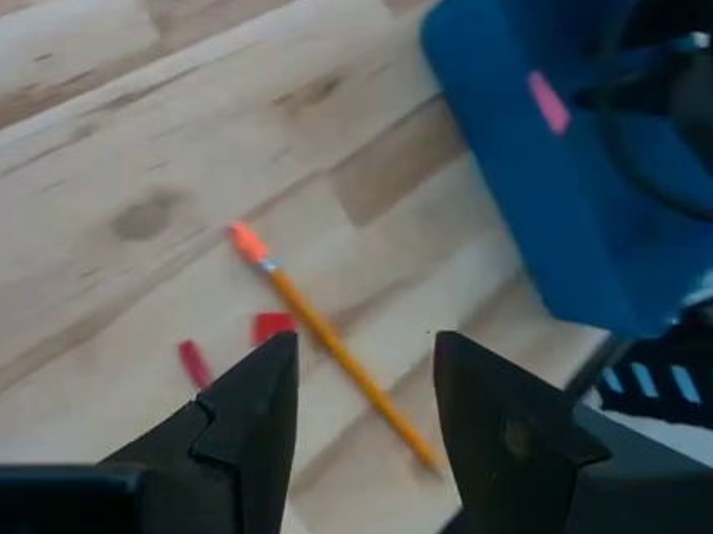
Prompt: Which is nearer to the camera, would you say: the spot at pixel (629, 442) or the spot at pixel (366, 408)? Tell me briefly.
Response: The spot at pixel (629, 442) is nearer.

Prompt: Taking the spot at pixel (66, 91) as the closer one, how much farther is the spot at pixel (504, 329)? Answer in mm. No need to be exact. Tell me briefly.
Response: Roughly 134 mm.

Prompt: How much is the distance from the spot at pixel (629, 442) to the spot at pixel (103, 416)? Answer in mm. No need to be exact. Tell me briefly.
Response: approx 241 mm

